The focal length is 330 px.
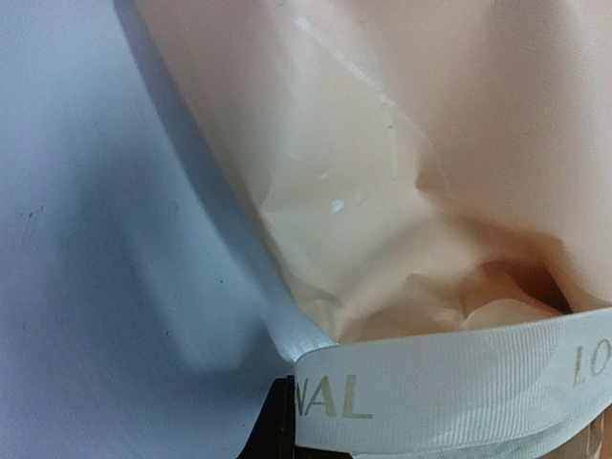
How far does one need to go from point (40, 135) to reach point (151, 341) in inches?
3.59

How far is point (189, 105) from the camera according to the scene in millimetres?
112

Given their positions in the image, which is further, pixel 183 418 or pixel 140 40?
pixel 140 40

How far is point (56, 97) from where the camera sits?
10.2cm

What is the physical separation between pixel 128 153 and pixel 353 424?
0.11 meters

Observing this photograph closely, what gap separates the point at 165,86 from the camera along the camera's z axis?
0.11 meters

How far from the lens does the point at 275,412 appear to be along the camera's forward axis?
71 millimetres

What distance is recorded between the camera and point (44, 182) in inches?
3.74

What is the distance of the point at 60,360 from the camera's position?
8.4 cm

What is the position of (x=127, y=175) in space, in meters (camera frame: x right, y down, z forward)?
(-0.059, -0.017, 0.102)

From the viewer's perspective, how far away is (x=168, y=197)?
0.10 meters

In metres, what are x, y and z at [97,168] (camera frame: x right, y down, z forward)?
(-0.072, -0.020, 0.100)

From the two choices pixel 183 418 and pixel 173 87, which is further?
pixel 173 87

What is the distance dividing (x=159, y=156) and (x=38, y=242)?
0.06 meters

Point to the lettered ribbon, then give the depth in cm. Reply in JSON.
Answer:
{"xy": [459, 382], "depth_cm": 4.7}

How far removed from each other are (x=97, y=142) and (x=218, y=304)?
74mm

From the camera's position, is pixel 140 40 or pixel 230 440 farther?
pixel 140 40

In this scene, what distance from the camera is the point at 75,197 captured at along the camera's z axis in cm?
9.7
